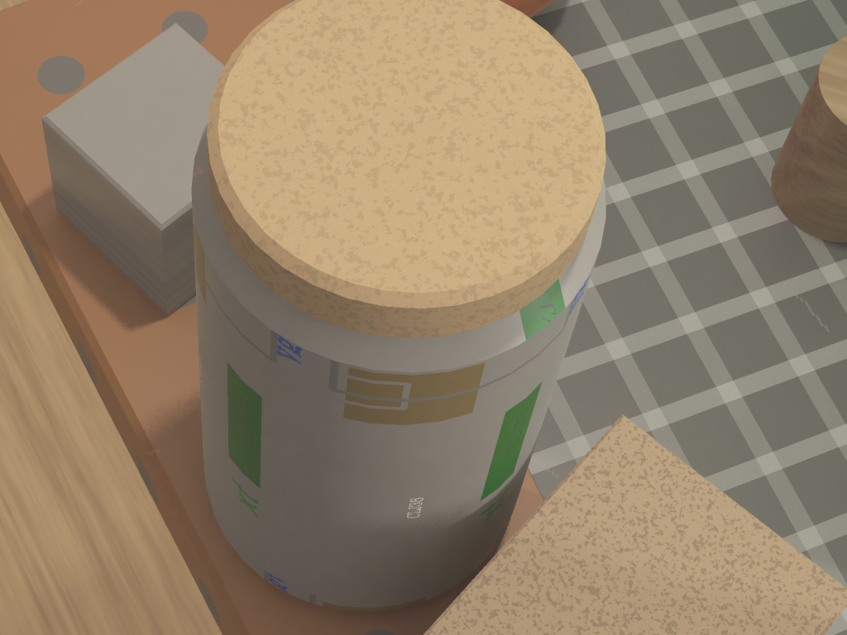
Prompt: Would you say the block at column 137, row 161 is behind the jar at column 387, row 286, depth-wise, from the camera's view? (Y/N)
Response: Y

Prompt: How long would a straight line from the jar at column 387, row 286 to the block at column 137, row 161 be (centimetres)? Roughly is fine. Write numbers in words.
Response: fifteen centimetres

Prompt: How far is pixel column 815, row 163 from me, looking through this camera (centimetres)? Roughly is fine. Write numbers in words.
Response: forty-nine centimetres

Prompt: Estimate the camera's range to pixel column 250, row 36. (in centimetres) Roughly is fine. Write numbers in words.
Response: thirty-four centimetres

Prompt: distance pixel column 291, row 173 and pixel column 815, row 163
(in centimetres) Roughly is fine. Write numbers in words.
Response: twenty-one centimetres

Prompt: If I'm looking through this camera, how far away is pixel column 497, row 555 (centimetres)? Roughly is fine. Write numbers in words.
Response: forty centimetres

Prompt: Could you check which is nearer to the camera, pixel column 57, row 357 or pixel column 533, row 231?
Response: pixel column 533, row 231

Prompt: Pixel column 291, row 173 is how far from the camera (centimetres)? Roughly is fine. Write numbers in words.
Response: thirty-three centimetres

